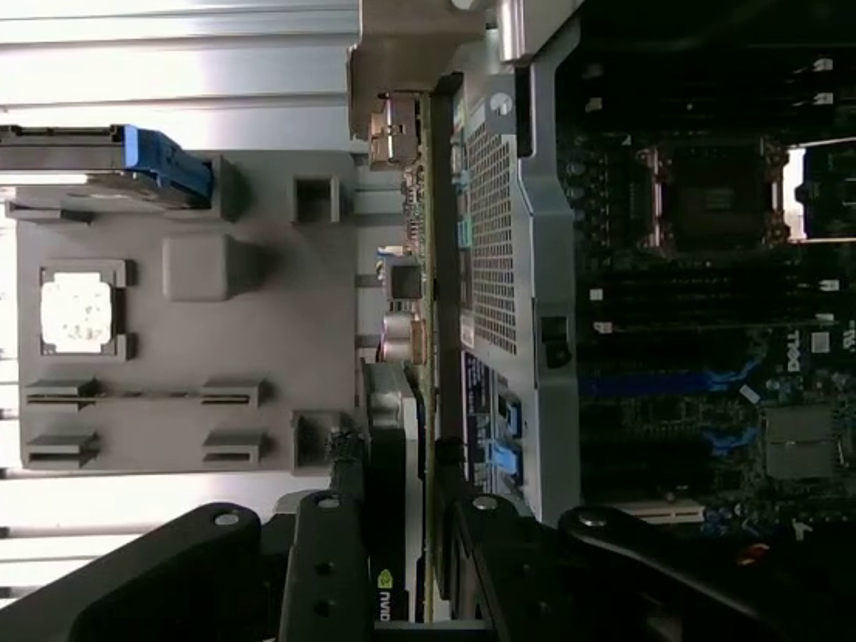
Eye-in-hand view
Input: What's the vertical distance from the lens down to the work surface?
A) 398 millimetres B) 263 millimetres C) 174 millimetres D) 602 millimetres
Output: A) 398 millimetres
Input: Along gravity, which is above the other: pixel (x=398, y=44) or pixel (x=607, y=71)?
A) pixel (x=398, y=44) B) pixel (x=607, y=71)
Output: A) pixel (x=398, y=44)
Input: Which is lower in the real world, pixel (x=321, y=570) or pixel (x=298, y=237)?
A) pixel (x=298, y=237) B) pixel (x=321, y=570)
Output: A) pixel (x=298, y=237)
